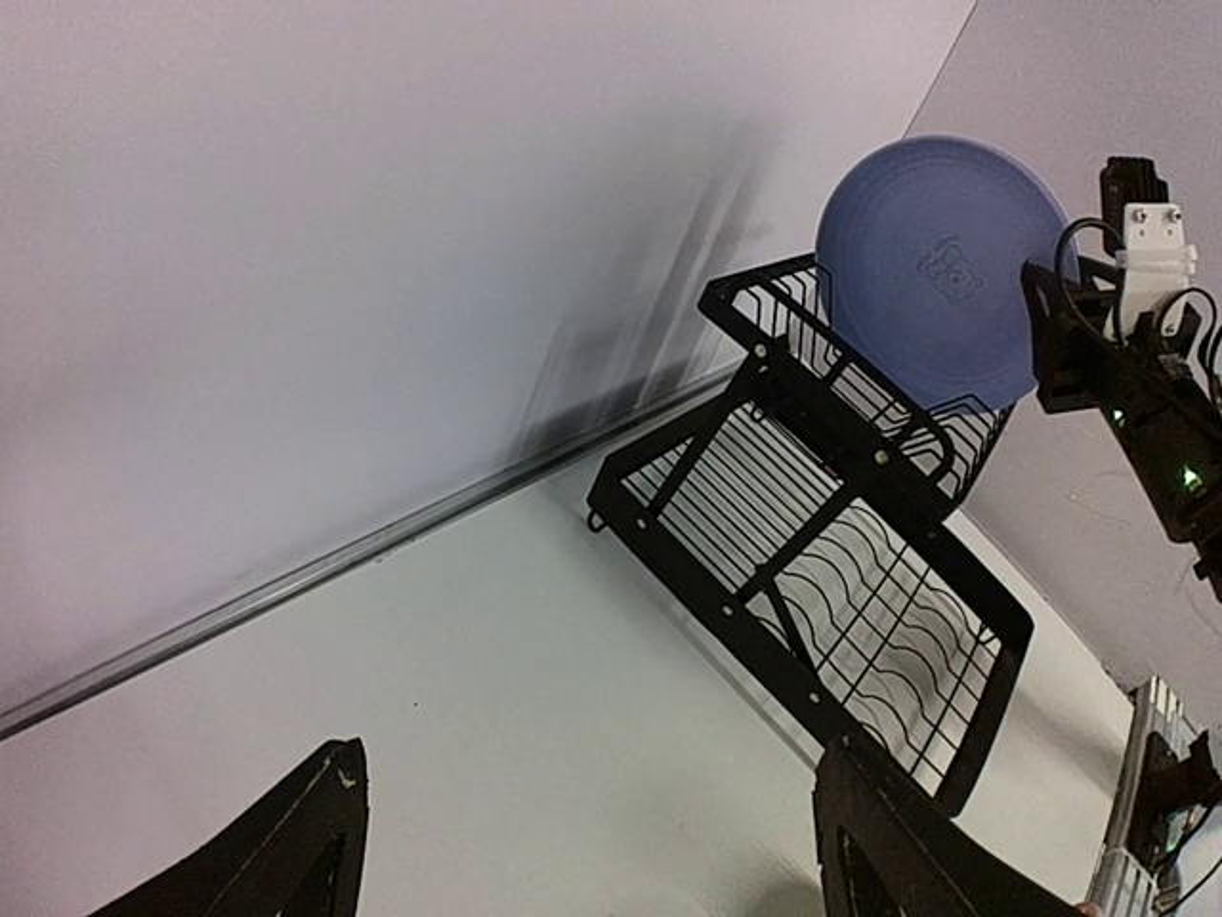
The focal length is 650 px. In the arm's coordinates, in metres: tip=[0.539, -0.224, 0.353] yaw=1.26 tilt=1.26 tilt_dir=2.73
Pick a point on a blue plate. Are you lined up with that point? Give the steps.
Blue plate: at (930, 228)
Spot straight below the gripper: below the picture
Error right in the picture ≈ 0.243 m
Error up in the picture ≈ 0.365 m
Picture right, in the arm's axes = (cos(yaw), sin(yaw)) = (cos(1.26), sin(1.26)) = (0.306, 0.952)
Picture up, in the arm's axes = (-sin(yaw), cos(yaw)) = (-0.952, 0.306)
Move = error right × picture right + error up × picture up = 0.243 × (0.306, 0.952) + 0.365 × (-0.952, 0.306) = (-0.273, 0.343) m
New position = tip + move = (0.539, -0.224) + (-0.273, 0.343) = (0.266, 0.119) m
Distance to move = √((-0.273)² + 0.343²) = 0.438 m
Lined up (within 0.02 m)? 0.438 ≥ 0.02, so no
